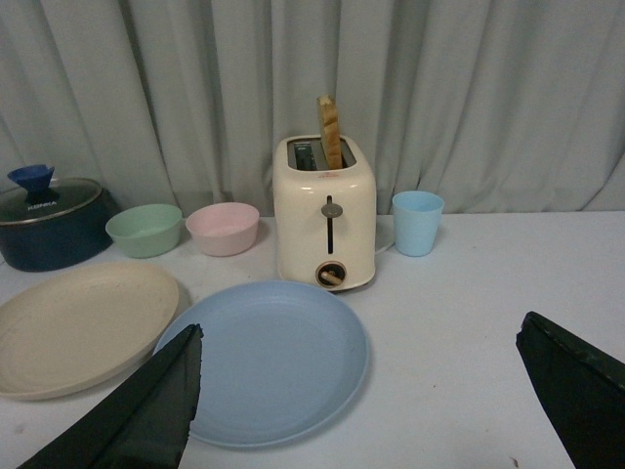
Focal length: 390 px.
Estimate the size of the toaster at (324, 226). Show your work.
Real size ~ 18.1 cm
Endpoints: (324, 155), (324, 288)
Size in pixels = 288 - 155 = 133 px
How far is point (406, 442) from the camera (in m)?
0.344
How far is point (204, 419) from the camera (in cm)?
35.7
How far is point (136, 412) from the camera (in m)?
0.070
